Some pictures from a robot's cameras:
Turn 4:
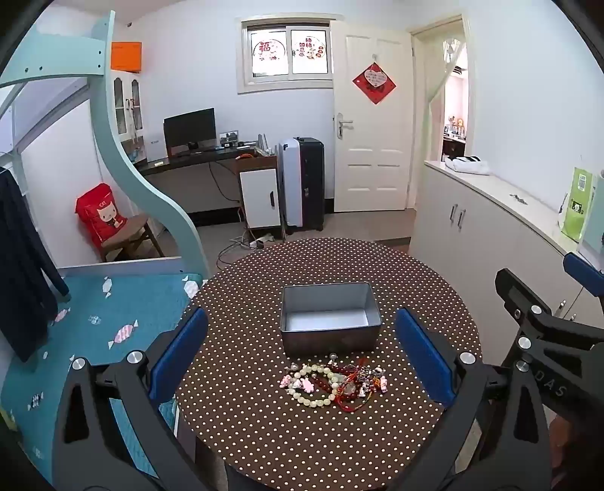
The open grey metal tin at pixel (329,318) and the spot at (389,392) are 0.17 metres apart.
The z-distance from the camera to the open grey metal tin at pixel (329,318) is 0.39 metres.
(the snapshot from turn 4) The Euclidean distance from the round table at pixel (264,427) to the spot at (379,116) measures 2.35 metres.
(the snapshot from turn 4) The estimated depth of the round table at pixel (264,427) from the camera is 0.23 metres.
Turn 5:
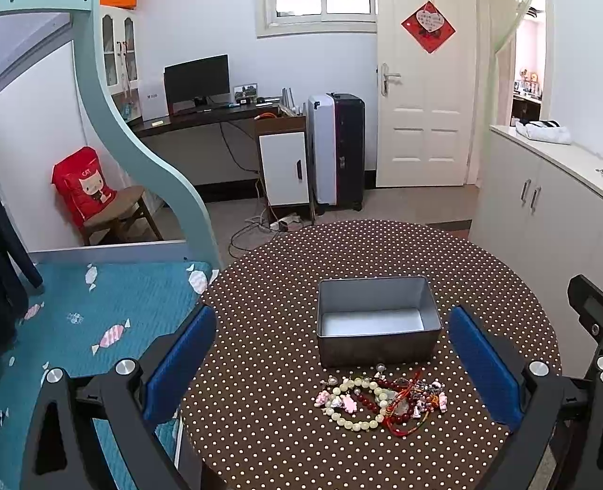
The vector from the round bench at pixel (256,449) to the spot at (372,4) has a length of 2.52 metres.
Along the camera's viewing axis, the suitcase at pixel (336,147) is 1.78 metres out.
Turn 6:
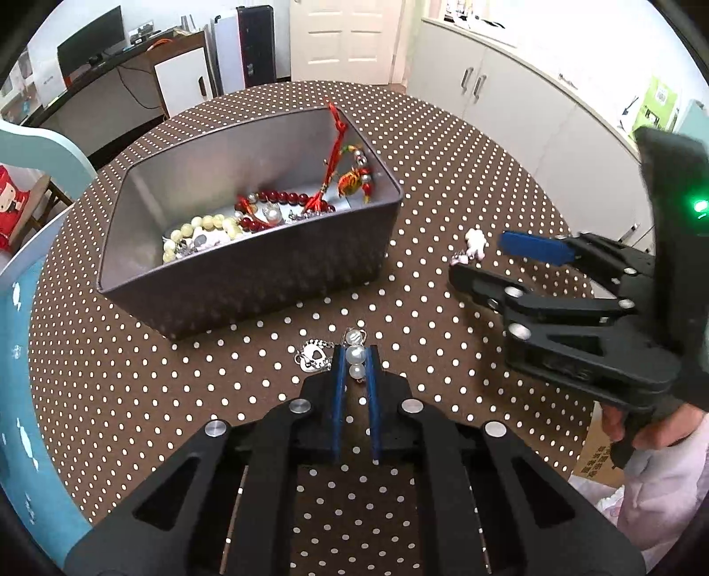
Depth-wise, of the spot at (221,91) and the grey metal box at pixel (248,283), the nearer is the grey metal box at pixel (248,283).
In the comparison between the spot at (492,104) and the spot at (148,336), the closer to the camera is the spot at (148,336).
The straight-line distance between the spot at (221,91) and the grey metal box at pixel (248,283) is 1.68 metres.
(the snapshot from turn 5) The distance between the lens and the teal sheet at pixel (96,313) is 0.80 metres.
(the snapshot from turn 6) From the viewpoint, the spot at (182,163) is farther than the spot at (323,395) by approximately 0.05 metres.
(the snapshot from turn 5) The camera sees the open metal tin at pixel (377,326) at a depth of 0.38 metres.
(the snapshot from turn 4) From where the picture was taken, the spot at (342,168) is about 2.17 metres away.
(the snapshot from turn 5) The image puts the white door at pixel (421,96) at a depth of 1.86 metres.
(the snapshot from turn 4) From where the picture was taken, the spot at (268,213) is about 1.79 metres away.
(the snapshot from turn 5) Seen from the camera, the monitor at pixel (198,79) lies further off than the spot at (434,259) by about 1.31 metres.
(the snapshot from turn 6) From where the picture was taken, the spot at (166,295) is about 0.10 metres away.
